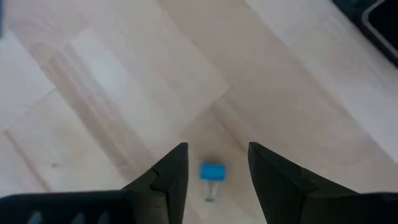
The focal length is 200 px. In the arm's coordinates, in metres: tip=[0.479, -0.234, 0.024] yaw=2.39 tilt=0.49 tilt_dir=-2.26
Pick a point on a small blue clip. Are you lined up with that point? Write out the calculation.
Small blue clip: pixel (212, 172)
Going straight down, the gripper lands at: (217, 148)
Error right in the picture ~ -0.004 m
Error up in the picture ~ -0.015 m
Picture right, in the arm's axes = (cos(yaw), sin(yaw)) = (cos(2.39), sin(2.39)) = (-0.731, 0.683)
Picture up, in the arm's axes = (-sin(yaw), cos(yaw)) = (-0.683, -0.731)
Move = error right * picture right + error up * picture up = -0.004 * (-0.731, 0.683) + (-0.015) * (-0.683, -0.731) = (0.013, 0.008) m
Target = tip + move = (0.479, -0.234) + (0.013, 0.008) = (0.492, -0.226) m
Distance to move = sqrt(0.013**2 + 0.008**2) = 0.015 m
Lined up (within 0.02 m)? 0.015 < 0.02, so yes
